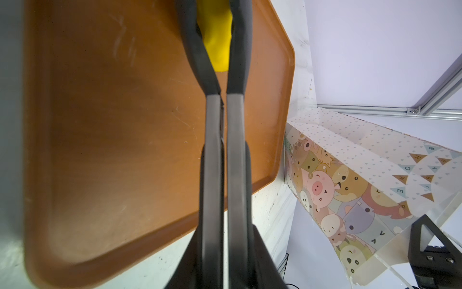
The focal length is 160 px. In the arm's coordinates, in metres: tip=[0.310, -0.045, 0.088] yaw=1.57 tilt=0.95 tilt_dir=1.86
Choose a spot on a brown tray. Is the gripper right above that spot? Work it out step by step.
Brown tray: pixel (112, 125)
Spot straight below the gripper: (155, 195)
Error right in the picture ~ -0.024 m
Error up in the picture ~ 0.057 m
Picture right, in the arm's axes = (cos(yaw), sin(yaw)) = (cos(1.57), sin(1.57)) = (0.001, 1.000)
Picture up, in the arm's axes = (-sin(yaw), cos(yaw)) = (-1.000, 0.001)
Move = error right * picture right + error up * picture up = -0.024 * (0.001, 1.000) + 0.057 * (-1.000, 0.001) = (-0.057, -0.024) m
Goal = tip + move = (0.310, -0.045) + (-0.057, -0.024) = (0.253, -0.069) m
Length of the move = sqrt((-0.057)**2 + (-0.024)**2) = 0.062 m
Lined up (within 0.02 m)? 0.062 >= 0.02, so no
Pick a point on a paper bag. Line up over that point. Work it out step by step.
Paper bag: pixel (350, 180)
Spot straight below the gripper: (155, 195)
Error right in the picture ~ 0.252 m
Error up in the picture ~ -0.045 m (measured parallel to the ground, though from here the point appears above the landing spot)
Picture right, in the arm's axes = (cos(yaw), sin(yaw)) = (cos(1.57), sin(1.57)) = (0.001, 1.000)
Picture up, in the arm's axes = (-sin(yaw), cos(yaw)) = (-1.000, 0.001)
Move = error right * picture right + error up * picture up = 0.252 * (0.001, 1.000) + (-0.045) * (-1.000, 0.001) = (0.045, 0.252) m
Goal = tip + move = (0.310, -0.045) + (0.045, 0.252) = (0.355, 0.207) m
Length of the move = sqrt(0.045**2 + 0.252**2) = 0.256 m
Lined up to begin with (within 0.02 m)? 0.256 >= 0.02, so no
